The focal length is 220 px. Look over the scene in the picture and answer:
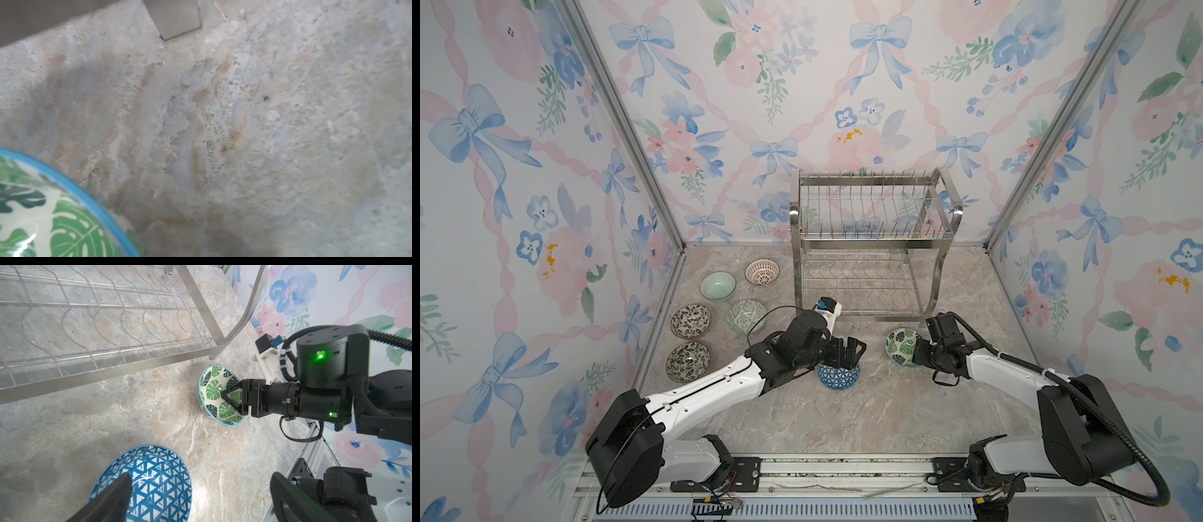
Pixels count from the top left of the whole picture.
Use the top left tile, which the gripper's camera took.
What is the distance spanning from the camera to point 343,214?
0.100m

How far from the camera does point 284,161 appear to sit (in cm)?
10.3

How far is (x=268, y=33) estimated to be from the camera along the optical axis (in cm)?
10.8

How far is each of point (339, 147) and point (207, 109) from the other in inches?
2.45

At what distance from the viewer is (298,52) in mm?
106

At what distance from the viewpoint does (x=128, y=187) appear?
0.353 ft

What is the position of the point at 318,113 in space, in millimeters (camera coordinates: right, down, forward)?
(50, -6, 104)

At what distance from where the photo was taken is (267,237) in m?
0.101

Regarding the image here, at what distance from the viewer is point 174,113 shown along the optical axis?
109mm

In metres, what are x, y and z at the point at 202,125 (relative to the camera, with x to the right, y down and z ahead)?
(-0.002, -0.001, 0.107)

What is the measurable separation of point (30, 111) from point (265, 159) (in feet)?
0.415

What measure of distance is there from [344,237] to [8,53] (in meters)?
0.193

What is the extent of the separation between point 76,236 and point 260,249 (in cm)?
8.7

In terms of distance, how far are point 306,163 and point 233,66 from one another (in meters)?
0.055

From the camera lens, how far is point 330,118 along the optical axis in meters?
0.103

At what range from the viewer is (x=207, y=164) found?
0.106m

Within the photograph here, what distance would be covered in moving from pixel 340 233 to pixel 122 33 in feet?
0.452

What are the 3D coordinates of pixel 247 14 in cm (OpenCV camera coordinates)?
(1.9, -5.0, 10.9)
